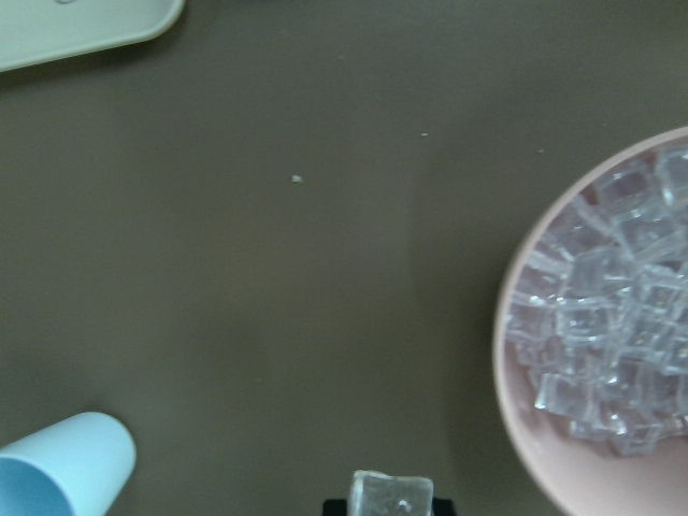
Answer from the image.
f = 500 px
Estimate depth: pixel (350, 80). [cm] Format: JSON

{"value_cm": 31.7}

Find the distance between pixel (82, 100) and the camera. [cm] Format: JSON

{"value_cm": 34.3}

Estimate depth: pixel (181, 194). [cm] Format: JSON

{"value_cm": 34.1}

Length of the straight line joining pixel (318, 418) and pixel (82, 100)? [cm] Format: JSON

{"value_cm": 27.5}

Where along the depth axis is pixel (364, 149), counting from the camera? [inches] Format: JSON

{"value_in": 12.6}

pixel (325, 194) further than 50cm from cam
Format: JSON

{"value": false}

